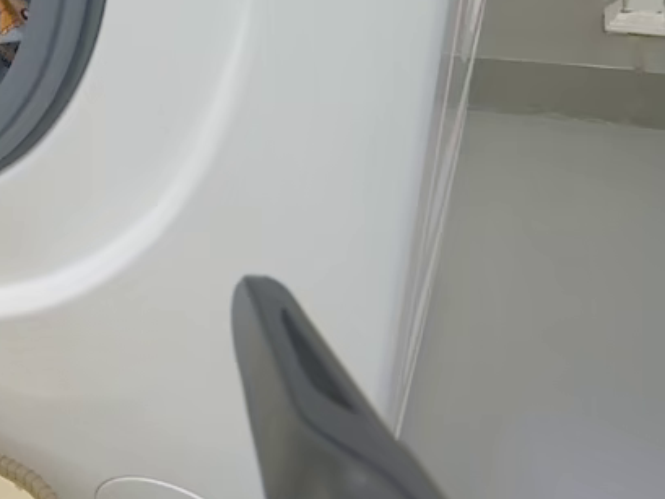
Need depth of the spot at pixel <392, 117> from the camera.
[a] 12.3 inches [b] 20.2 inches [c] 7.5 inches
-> a
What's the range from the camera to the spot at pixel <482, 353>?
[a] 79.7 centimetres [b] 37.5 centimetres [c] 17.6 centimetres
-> a
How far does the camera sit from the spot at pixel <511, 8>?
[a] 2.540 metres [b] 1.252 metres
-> b
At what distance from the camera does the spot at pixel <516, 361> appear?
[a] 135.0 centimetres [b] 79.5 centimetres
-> b
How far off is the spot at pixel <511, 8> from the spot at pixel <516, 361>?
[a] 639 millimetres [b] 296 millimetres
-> a
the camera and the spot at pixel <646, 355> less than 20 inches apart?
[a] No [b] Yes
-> a
